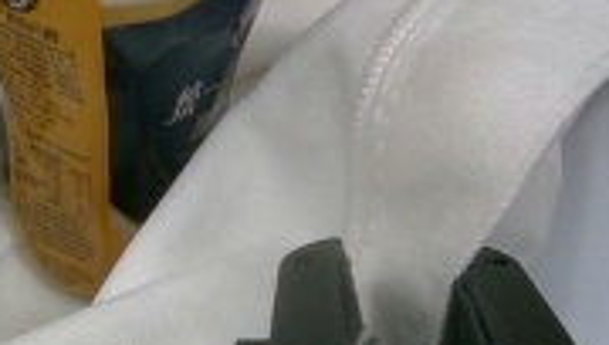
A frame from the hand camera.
What is the true 3D distance from the bottle @ [96, 18] to the white hem @ [485, 55]?
Answer: 2.3 inches.
Judging from the image, how far is point [475, 18] from point [140, 309]?
Answer: 2.8 inches.
The white hem @ [485, 55]: less than 3 inches from camera? Reply YES or NO.
Answer: NO.
quick q: point [140, 309] under 10 inches from the cam? Reply YES or NO.
Answer: YES.
Tell me the distance from the camera to point [475, 18].
Answer: 4.2 inches.
point [96, 72] vs point [478, 123], which is further away
Answer: Point [96, 72].
The bottle @ [96, 18] is less than 2.3 inches from camera, true? Reply YES or NO.
Answer: NO.
please estimate depth for point [559, 231]
Answer: 9.9 inches.
